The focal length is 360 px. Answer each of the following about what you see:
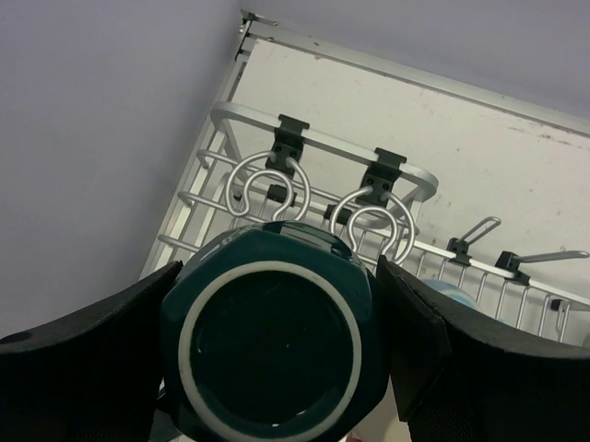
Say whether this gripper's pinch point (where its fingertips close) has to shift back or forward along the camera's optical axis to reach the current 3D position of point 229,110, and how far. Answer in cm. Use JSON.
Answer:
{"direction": "forward", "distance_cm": 7.2}

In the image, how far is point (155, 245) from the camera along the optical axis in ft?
1.577

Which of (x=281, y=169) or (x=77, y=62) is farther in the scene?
(x=77, y=62)

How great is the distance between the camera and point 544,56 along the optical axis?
417 mm

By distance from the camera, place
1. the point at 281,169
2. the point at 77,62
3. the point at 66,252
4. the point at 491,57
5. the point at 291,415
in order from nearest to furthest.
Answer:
1. the point at 291,415
2. the point at 281,169
3. the point at 77,62
4. the point at 66,252
5. the point at 491,57

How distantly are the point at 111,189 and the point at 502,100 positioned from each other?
0.504m

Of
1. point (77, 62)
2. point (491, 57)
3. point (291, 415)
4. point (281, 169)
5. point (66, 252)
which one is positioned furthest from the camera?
point (491, 57)

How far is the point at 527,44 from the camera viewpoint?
409 millimetres

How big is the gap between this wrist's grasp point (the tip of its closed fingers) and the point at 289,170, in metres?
0.093

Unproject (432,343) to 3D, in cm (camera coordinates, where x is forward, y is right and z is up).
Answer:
(7.6, 2.8, -2.5)

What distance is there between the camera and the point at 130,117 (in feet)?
1.179

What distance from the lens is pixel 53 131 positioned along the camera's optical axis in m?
0.273

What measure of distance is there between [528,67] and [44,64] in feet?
1.660

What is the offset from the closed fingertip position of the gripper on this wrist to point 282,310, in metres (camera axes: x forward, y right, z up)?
(-0.055, 0.003, 0.002)

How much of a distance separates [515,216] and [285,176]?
374mm

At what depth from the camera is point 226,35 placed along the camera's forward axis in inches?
19.72

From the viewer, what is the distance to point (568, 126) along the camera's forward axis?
1.570 ft

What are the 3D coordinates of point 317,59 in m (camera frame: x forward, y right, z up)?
(0.500, 0.023, 0.230)

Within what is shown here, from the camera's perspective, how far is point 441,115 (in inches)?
18.98

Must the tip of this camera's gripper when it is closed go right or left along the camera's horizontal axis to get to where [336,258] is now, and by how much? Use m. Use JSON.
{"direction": "right", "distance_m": 0.018}

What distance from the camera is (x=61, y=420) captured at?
0.071 metres

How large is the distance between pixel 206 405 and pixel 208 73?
1.585 ft

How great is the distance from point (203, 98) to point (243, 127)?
0.242 feet

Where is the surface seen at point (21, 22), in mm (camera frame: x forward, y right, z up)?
(222, -174, 126)

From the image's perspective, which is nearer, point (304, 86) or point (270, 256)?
point (270, 256)

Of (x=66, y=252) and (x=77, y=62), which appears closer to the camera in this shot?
(x=77, y=62)

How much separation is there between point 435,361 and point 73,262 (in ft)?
1.212
